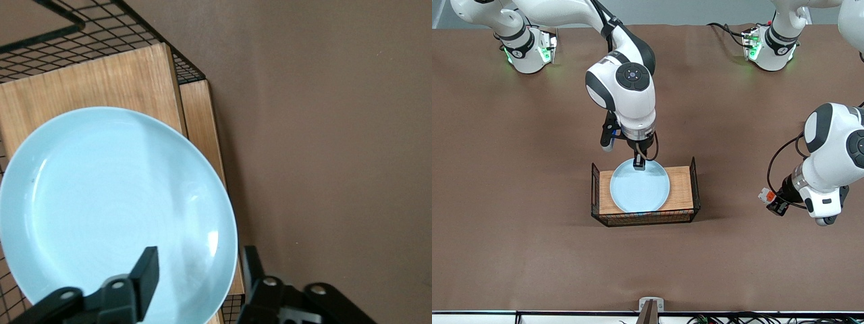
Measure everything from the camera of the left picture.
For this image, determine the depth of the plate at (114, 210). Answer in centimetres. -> about 19.0 cm
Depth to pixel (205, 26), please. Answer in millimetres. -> about 325 mm
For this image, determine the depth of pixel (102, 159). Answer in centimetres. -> about 18.3 cm
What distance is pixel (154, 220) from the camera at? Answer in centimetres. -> about 18.8 cm
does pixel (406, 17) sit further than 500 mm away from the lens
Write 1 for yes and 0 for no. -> 0
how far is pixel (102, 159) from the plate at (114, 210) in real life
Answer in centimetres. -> about 3.8 cm
